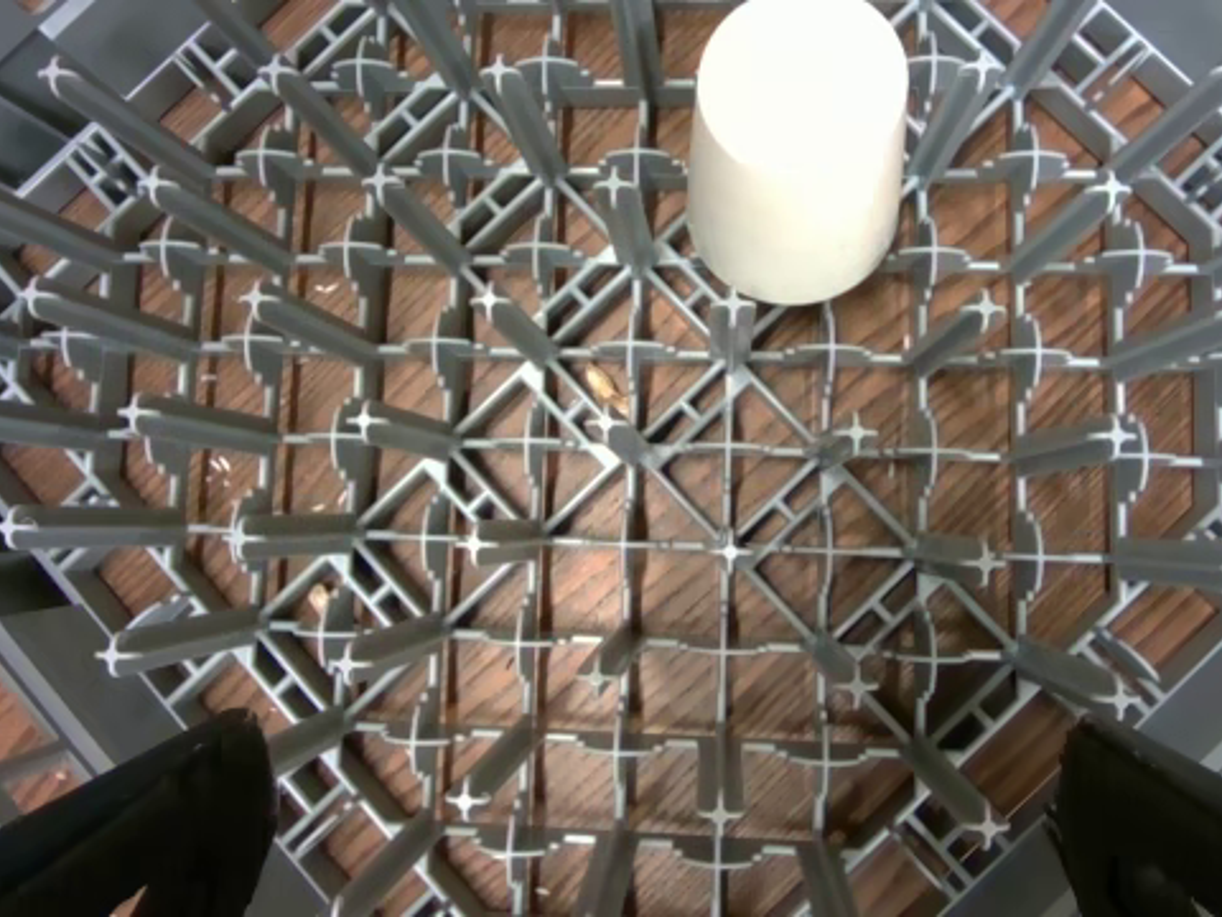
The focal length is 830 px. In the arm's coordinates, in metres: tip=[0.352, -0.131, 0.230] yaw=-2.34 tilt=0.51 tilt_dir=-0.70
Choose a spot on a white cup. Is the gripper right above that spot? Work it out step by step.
White cup: at (803, 141)
Going straight down, the gripper lands at: (687, 590)
Error right in the image ≈ 0.032 m
Error up in the image ≈ 0.128 m
Image right, in the arm's axes = (cos(yaw), sin(yaw)) = (cos(-2.34), sin(-2.34)) = (-0.696, -0.718)
Image up, in the arm's axes = (-sin(yaw), cos(yaw)) = (0.718, -0.696)
Move = error right × image right + error up × image up = 0.032 × (-0.696, -0.718) + 0.128 × (0.718, -0.696) = (0.070, -0.112) m
New position = tip + move = (0.352, -0.131) + (0.070, -0.112) = (0.422, -0.243) m
Length of the move = √(0.070² + (-0.112)²) = 0.132 m
Lined up (within 0.02 m)? 0.132 ≥ 0.02, so no
